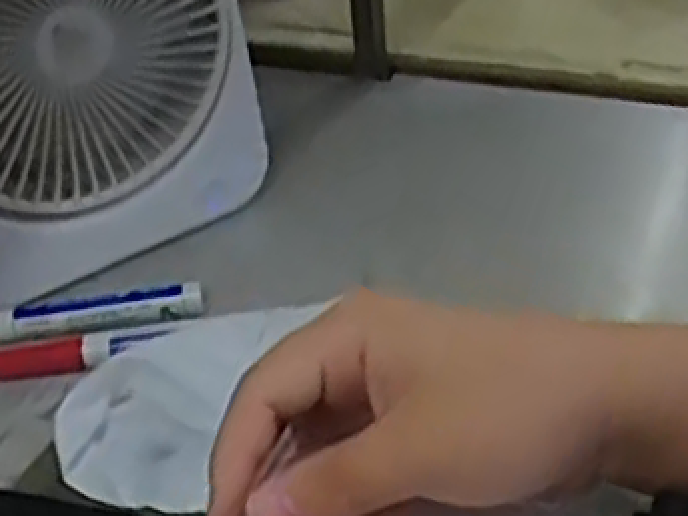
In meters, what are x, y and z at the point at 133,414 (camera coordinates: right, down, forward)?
(-0.090, 0.067, 0.495)

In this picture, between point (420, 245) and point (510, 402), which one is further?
point (420, 245)

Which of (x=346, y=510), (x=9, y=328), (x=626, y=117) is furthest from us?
(x=626, y=117)

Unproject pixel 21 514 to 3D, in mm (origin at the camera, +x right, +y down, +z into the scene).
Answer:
(-126, 100, 460)

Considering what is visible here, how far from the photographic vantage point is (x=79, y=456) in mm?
479

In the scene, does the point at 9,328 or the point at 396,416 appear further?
the point at 9,328

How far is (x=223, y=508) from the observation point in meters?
0.337

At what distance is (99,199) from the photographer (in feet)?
1.915

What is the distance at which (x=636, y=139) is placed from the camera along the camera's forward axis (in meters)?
0.720

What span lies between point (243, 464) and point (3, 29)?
0.902 feet

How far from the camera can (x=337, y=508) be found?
34.1 cm

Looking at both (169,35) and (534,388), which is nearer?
(534,388)

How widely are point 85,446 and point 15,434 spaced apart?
4.3cm

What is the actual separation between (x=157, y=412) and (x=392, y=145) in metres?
0.317

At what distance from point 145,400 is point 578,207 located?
356mm

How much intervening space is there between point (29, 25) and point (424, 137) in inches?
11.81

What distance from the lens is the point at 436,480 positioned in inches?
13.58

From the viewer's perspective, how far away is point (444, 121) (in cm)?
74.5

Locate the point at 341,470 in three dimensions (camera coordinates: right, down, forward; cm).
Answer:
(0.0, 6.3, 34.0)

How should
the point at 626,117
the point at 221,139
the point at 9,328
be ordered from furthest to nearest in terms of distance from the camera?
the point at 626,117
the point at 221,139
the point at 9,328

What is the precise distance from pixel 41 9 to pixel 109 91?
5.7 cm

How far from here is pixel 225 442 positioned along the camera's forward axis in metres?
0.345

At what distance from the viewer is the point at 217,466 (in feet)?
1.124
